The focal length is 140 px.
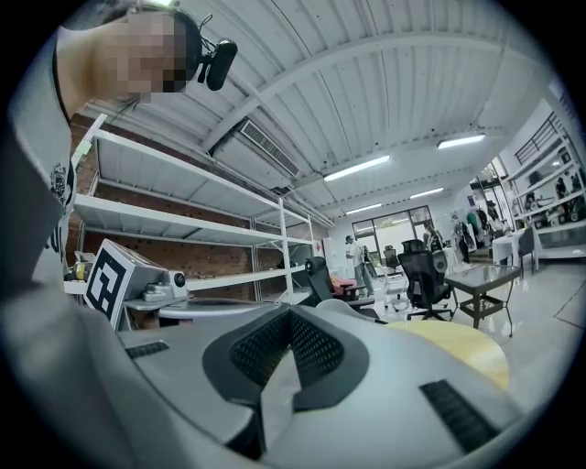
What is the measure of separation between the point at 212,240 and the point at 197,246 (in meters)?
0.174

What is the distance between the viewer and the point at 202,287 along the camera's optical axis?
744mm

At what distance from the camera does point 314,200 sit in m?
3.793

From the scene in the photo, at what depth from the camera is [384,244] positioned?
14.473 feet

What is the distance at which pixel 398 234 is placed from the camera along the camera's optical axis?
4.166 metres

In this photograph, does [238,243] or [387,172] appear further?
[387,172]

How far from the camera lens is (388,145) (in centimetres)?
184.3

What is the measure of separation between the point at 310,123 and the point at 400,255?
2010mm

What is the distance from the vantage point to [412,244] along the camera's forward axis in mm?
1247

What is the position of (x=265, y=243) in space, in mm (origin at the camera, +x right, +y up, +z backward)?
(-365, -129, -1790)

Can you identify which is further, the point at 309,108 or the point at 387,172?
the point at 387,172

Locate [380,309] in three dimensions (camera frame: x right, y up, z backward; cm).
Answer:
(150.8, -130.6, -197.1)

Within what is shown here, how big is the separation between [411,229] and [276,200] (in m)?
4.692

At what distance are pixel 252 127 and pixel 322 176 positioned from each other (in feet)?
4.117

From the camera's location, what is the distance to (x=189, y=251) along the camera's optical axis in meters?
1.175

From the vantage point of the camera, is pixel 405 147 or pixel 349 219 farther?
pixel 349 219

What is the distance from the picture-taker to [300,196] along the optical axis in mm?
3455

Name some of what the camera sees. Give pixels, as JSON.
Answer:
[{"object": "table", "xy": [461, 353]}]
